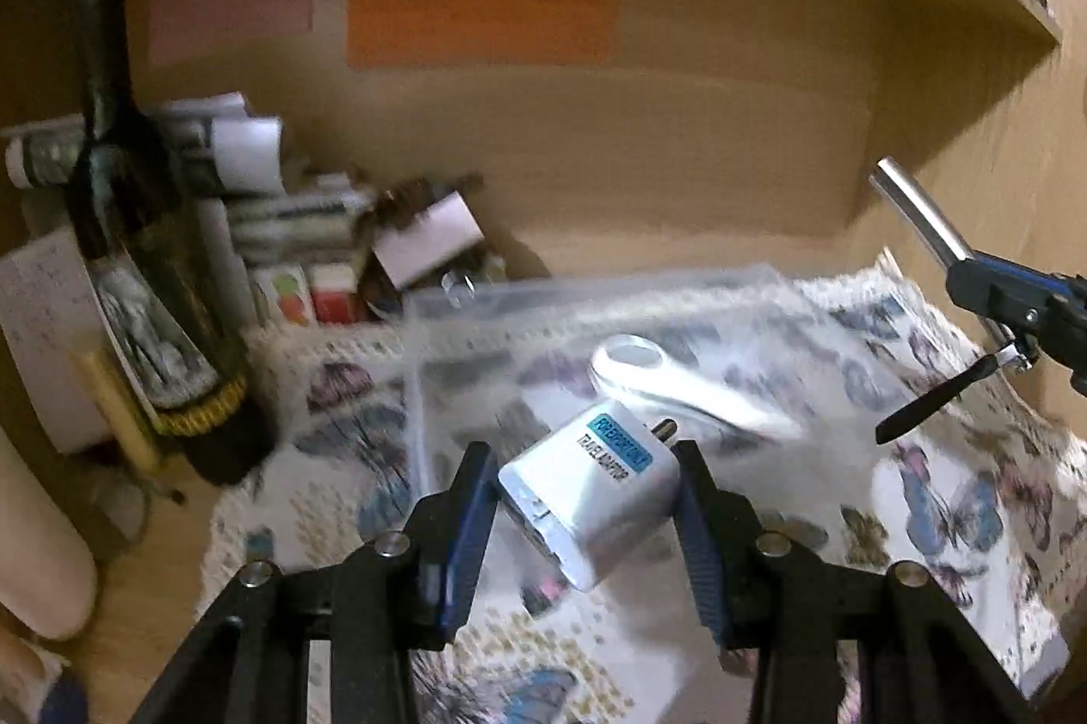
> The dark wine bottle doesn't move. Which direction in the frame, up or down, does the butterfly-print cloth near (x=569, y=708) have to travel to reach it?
up
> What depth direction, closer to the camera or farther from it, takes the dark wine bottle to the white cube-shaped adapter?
closer
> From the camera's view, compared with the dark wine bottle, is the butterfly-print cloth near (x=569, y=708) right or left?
right
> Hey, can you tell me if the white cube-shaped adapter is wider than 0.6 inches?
Yes.
